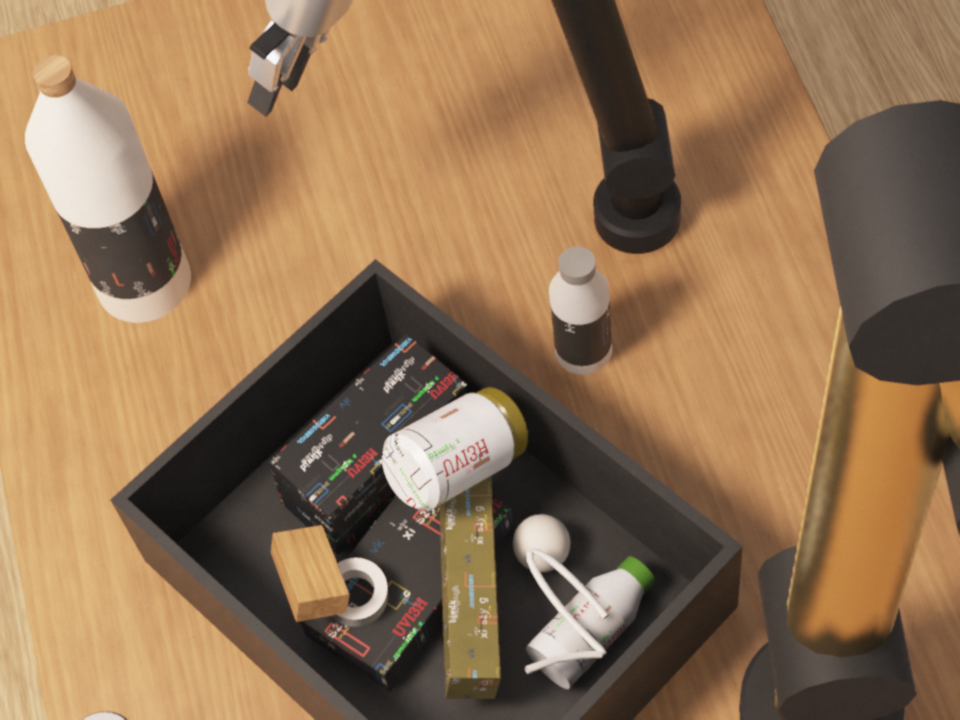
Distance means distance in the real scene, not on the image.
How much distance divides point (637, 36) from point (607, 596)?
0.61 m

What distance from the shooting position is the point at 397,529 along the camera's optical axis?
5.273 ft

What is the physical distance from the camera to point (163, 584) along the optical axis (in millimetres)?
1645

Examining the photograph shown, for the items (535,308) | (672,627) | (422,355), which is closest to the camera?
(672,627)

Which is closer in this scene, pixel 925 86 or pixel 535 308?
pixel 535 308

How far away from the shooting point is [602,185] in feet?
5.80

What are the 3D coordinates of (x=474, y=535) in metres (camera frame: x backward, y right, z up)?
(-1.554, -0.004, -0.140)

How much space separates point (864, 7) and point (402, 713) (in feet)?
4.97

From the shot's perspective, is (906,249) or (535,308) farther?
(535,308)

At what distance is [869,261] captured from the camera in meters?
0.92

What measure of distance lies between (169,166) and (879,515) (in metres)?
0.94

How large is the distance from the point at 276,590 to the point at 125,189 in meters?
0.36

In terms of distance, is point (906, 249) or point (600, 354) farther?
point (600, 354)

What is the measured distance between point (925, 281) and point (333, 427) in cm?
77.7

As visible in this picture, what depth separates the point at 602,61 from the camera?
155.0cm

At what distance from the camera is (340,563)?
5.148 feet

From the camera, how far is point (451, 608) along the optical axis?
1.52 metres

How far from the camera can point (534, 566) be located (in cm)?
155.3

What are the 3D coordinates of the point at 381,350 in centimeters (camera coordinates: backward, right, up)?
(-173.4, -8.7, 0.8)

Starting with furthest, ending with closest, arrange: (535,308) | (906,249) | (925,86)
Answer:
(925,86) → (535,308) → (906,249)

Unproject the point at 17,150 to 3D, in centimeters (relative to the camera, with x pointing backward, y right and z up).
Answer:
(-188.8, -44.7, 20.3)

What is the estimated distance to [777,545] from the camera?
5.302 feet

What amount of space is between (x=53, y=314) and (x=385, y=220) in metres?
0.32
